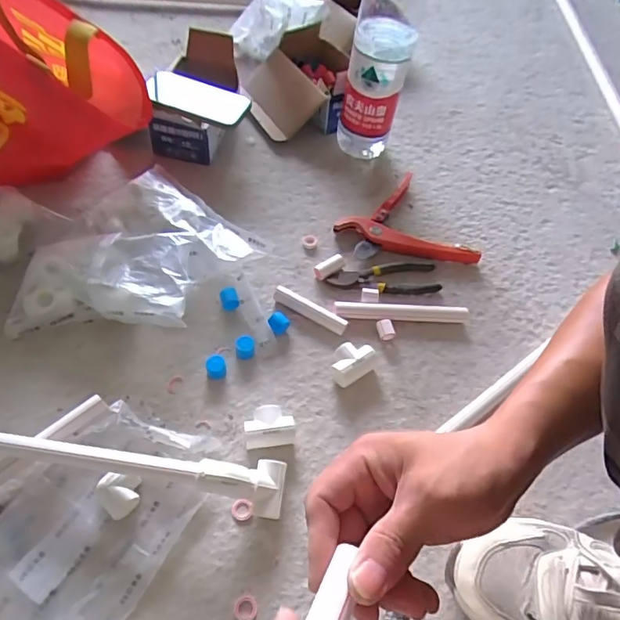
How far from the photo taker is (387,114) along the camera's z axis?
29.51 inches

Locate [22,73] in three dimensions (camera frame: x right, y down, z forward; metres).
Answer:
(-0.332, -0.272, 0.554)

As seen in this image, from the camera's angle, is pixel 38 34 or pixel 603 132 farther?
pixel 603 132

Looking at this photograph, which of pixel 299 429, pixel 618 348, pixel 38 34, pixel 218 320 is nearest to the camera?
pixel 618 348

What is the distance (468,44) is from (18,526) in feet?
4.08

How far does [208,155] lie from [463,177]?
0.43 meters

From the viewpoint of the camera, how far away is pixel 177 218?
0.63m

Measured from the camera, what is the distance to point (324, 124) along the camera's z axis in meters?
0.82

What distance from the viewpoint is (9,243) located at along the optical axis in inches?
24.21

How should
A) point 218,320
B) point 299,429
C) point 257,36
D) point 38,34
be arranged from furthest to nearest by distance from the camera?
point 257,36
point 38,34
point 218,320
point 299,429

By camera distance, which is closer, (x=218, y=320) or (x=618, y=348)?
(x=618, y=348)

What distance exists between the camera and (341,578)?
0.26 metres

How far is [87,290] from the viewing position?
0.56 meters

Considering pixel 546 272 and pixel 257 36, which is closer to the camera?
pixel 546 272

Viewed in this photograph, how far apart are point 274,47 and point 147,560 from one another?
801 mm

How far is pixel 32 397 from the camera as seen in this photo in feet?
1.80

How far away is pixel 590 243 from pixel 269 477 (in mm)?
629

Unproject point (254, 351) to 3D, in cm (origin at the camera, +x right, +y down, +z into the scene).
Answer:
(-6.9, 5.0, 58.9)

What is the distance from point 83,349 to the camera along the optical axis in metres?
0.58

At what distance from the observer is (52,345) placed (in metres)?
0.58

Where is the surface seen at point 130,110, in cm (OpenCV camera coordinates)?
(-24.7, -27.4, 66.1)

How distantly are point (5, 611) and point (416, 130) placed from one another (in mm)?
888

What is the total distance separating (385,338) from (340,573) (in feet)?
1.25
